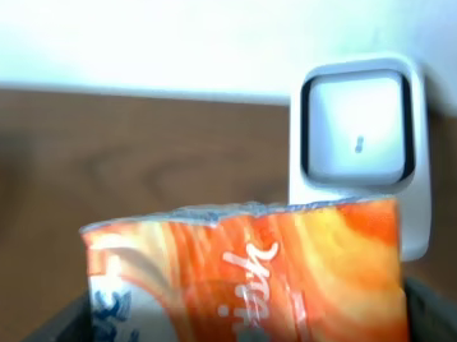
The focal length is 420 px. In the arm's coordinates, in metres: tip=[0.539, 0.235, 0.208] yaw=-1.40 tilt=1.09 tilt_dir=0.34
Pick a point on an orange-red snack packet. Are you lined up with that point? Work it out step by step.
Orange-red snack packet: at (248, 297)
Going straight down, the gripper lands at: (239, 320)
Error right in the picture ≈ 0.008 m
Error up in the picture ≈ -0.002 m
Picture right, in the arm's axes = (cos(yaw), sin(yaw)) = (cos(-1.40), sin(-1.40)) = (0.170, -0.985)
Picture up, in the arm's axes = (-sin(yaw), cos(yaw)) = (0.985, 0.170)
Move = error right * picture right + error up * picture up = 0.008 * (0.170, -0.985) + (-0.002) * (0.985, 0.170) = (-0.001, -0.008) m
New position = tip + move = (0.539, 0.235) + (-0.001, -0.008) = (0.538, 0.227) m
Distance to move = sqrt((-0.001)^2 + (-0.008)^2) = 0.008 m
Lined up (within 0.02 m)? 0.008 < 0.02, so yes
